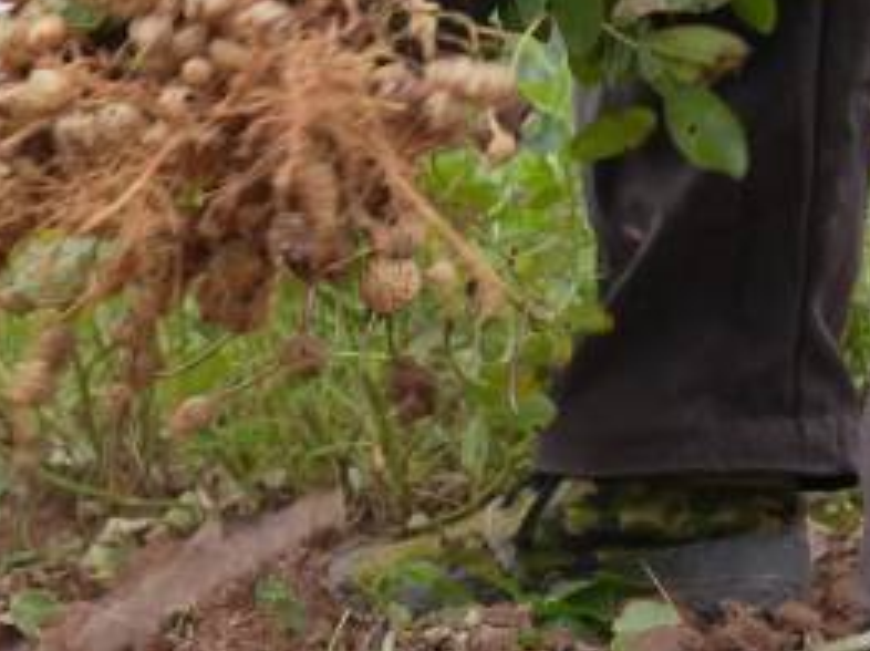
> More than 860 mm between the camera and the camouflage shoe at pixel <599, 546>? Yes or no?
Yes.
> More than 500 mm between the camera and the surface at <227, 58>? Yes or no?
Yes.
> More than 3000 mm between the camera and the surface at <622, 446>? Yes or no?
No.
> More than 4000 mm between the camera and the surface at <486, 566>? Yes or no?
No.
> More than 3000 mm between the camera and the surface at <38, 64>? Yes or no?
No.
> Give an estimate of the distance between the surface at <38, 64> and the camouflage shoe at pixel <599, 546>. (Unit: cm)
66.8
